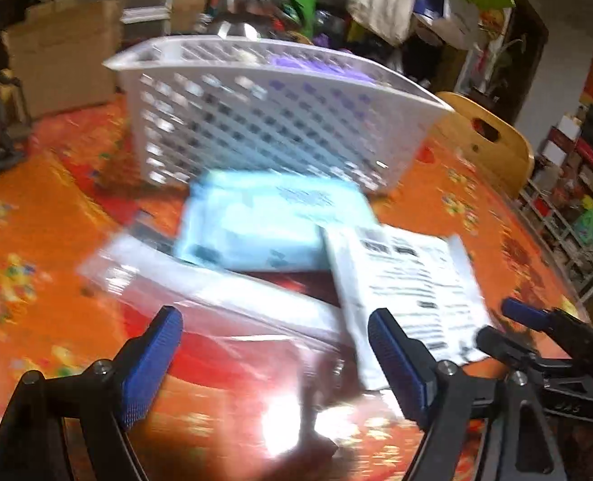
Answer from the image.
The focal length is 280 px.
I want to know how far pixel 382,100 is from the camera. 19.7 cm, roughly.
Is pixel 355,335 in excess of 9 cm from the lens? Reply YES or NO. YES
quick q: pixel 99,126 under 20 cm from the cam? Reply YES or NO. NO
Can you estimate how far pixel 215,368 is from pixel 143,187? 18.7 cm or so.
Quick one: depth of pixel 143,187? Estimated at 23.7 cm.
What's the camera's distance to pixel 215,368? Somewhere near 14.6 cm.
